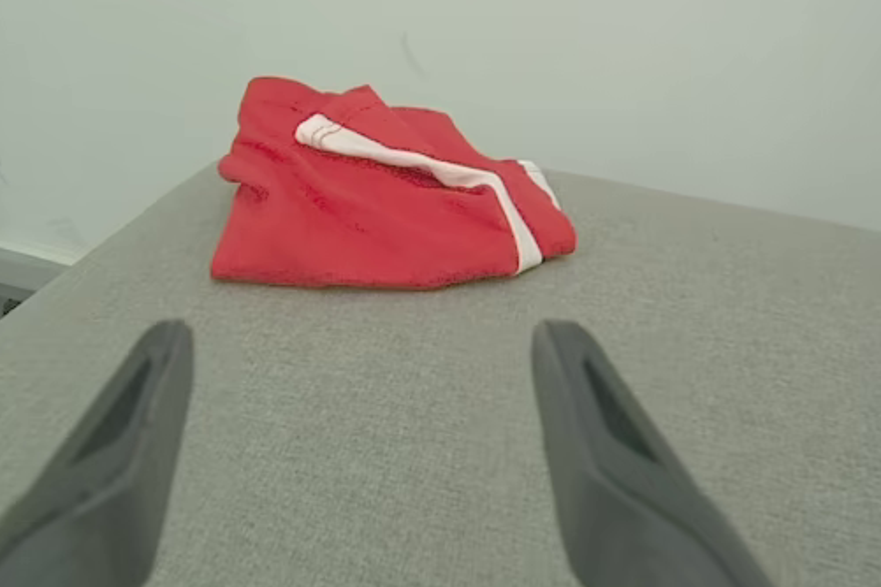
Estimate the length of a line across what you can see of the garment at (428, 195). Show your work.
Real size ~ 17.1 cm
Edge pixels: (221, 175), (559, 209)
Apparent size = sqrt((559 - 221)**2 + (209 - 175)**2) = 340 px
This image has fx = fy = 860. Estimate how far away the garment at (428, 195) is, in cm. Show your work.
Distance from the camera = focal length * real size / apparent size = 860 * 17.1 / 340 = 43.3 cm
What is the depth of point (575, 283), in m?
0.40
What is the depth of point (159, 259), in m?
0.43
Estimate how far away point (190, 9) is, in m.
0.77
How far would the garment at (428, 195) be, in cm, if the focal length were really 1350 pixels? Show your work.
Distance from the camera = focal length * real size / apparent size = 1350 * 17.1 / 340 = 67.9 cm
